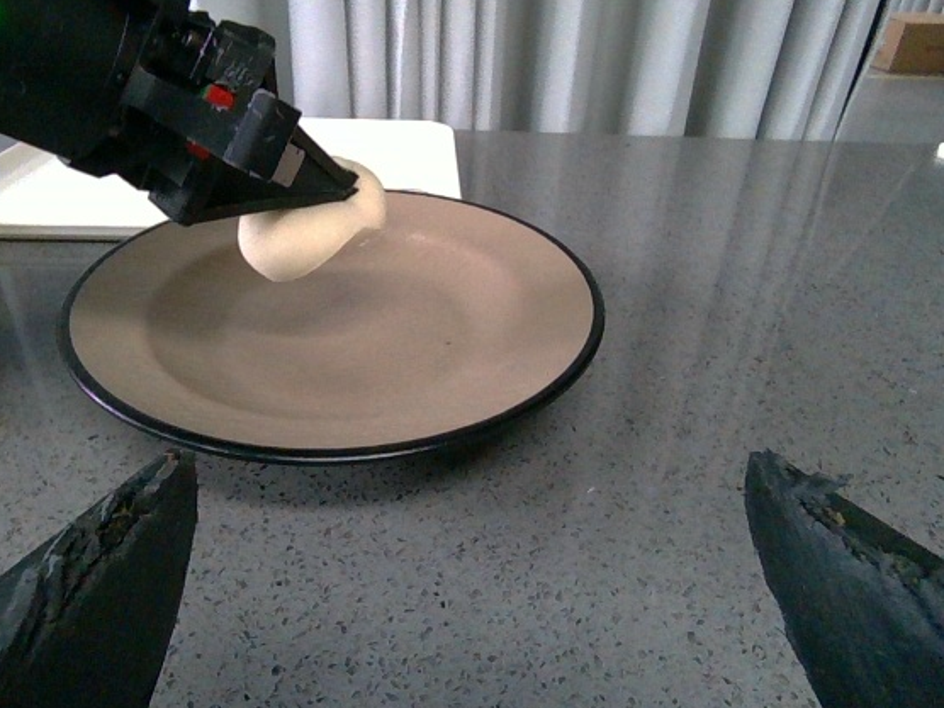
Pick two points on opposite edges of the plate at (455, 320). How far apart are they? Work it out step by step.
Actual size ≈ 20.5 cm
Opposite edges: (69, 369), (597, 295)
Size in the image = √((597 - 69)² + (369 - 295)²) = 533 px
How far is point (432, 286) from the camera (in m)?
0.340
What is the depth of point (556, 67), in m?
0.665
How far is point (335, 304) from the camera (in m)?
0.335
